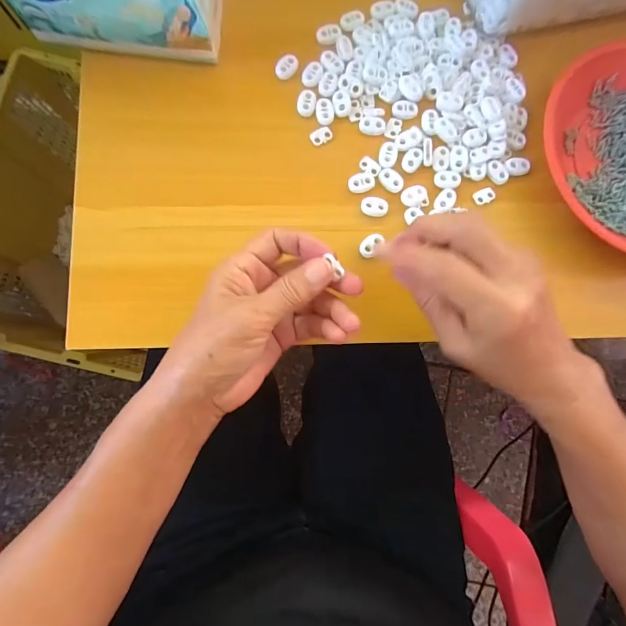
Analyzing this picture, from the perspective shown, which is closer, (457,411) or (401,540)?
(401,540)

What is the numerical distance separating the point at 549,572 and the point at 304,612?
0.378 metres

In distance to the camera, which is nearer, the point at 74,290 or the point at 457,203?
the point at 74,290

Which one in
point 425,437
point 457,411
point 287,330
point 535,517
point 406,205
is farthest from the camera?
point 457,411

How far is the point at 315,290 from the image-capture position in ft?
0.770

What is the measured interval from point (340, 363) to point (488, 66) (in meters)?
0.318

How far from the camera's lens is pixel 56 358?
0.537 metres

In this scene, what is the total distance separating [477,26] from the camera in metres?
0.326

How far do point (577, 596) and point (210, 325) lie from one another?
57.2 centimetres

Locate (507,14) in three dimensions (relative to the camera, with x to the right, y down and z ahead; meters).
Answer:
(0.162, -0.247, 0.304)

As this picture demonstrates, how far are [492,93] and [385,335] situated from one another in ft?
0.773

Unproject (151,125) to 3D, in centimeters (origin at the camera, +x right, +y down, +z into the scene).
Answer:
(-13.3, -15.5, 30.3)

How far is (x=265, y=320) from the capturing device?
0.721 ft

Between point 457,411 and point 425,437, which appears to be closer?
point 425,437

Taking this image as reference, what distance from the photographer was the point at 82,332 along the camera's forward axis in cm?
28.4

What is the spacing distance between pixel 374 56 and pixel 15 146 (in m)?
0.625

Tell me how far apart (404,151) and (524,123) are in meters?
0.111

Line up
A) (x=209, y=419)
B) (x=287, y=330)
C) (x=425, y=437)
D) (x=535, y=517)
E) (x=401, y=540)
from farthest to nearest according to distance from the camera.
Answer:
(x=535, y=517)
(x=425, y=437)
(x=401, y=540)
(x=287, y=330)
(x=209, y=419)

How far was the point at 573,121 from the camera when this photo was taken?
1.084 ft

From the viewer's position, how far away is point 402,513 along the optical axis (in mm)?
382

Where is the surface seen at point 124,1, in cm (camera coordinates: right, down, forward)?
(-13.6, -22.5, 26.5)

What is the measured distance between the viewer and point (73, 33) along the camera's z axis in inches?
11.08

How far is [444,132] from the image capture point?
31.1 cm
